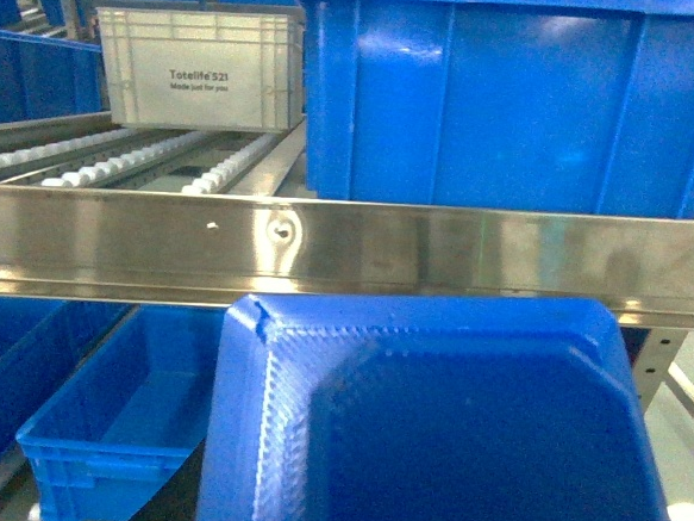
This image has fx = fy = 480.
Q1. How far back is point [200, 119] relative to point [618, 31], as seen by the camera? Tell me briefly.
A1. Estimated 66.7 centimetres.

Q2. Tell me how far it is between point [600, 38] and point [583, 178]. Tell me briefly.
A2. 9.8 centimetres or so.

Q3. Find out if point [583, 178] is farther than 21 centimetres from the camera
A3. yes

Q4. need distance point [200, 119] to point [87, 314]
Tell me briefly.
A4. Estimated: 53.2 centimetres.

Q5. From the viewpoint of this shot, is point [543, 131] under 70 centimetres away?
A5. yes

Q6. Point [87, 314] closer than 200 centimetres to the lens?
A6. yes

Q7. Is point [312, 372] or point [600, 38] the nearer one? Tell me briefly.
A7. point [312, 372]

